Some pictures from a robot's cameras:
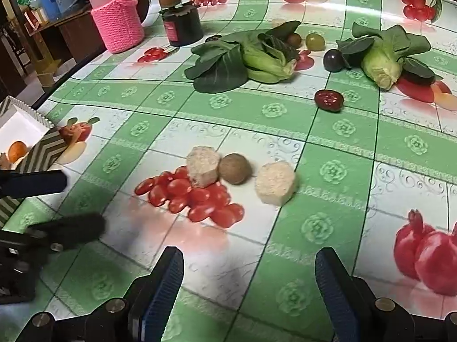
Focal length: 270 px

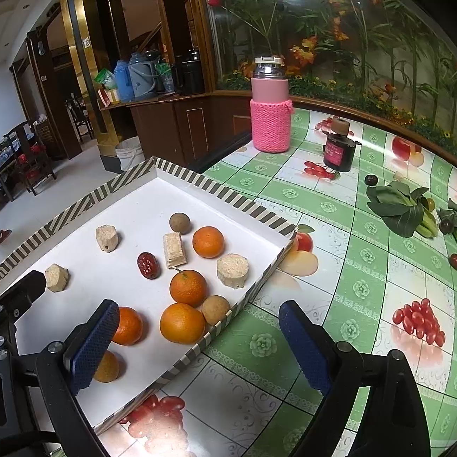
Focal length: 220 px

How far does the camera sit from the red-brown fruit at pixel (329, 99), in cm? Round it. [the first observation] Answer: about 23 cm
